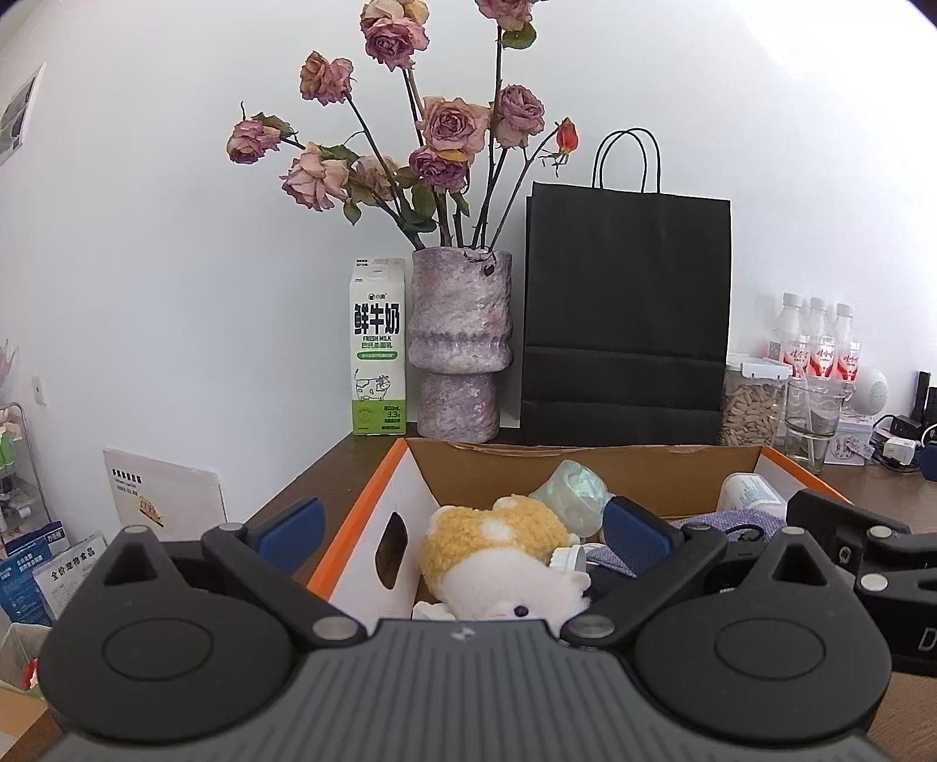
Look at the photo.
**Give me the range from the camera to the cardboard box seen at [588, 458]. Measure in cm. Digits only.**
34.3

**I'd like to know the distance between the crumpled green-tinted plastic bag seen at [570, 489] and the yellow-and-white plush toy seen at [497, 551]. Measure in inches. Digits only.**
3.7

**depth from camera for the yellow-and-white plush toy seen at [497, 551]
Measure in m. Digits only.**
0.227

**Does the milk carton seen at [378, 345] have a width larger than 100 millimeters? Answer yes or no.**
no

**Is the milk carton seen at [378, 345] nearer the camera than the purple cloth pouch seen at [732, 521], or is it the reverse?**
purple cloth pouch

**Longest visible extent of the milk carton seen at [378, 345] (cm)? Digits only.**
23.3

